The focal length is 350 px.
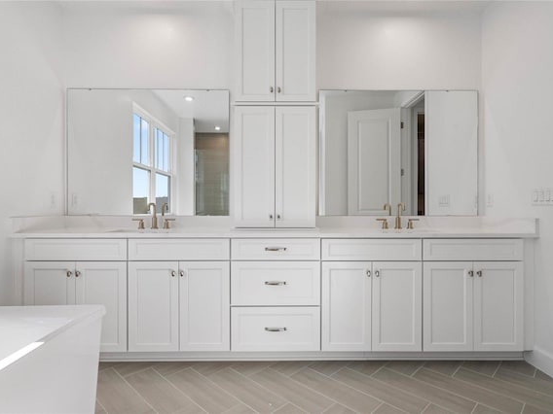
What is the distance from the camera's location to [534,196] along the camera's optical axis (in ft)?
7.14

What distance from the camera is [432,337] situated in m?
2.20

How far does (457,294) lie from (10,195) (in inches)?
114

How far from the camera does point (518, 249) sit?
7.21 ft

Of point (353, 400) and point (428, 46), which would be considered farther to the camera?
point (428, 46)

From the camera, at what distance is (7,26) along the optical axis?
2.18 metres

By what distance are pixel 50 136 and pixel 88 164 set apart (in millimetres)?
316

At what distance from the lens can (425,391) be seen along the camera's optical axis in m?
1.94

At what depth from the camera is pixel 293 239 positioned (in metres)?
2.21

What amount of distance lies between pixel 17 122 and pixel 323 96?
7.04 feet

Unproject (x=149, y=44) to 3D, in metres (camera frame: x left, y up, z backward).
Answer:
(1.01, 1.29, -2.77)

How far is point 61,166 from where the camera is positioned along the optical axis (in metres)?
2.73

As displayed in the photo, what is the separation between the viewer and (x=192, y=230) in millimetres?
2490

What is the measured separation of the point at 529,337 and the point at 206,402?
2.01 metres

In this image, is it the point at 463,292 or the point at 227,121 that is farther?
the point at 227,121

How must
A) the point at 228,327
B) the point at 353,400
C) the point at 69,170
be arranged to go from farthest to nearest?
1. the point at 69,170
2. the point at 228,327
3. the point at 353,400

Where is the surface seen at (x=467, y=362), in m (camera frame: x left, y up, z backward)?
(-1.24, -1.02, -2.27)

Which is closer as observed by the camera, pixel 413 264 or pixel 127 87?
pixel 413 264

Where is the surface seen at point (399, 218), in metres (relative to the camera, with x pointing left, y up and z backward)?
(-0.94, -0.09, -2.67)

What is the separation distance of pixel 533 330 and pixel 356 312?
1124 mm

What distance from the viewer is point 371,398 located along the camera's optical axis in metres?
1.86

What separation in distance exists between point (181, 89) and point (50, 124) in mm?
999

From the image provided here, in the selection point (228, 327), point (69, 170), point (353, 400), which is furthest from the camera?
point (69, 170)
